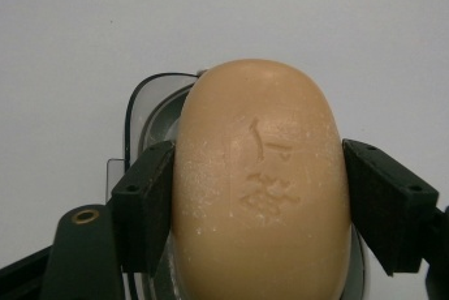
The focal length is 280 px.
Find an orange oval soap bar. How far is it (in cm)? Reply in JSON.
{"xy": [260, 206], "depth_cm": 7.4}
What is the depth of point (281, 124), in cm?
8.3
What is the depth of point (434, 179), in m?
0.17
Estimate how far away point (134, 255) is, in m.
0.07
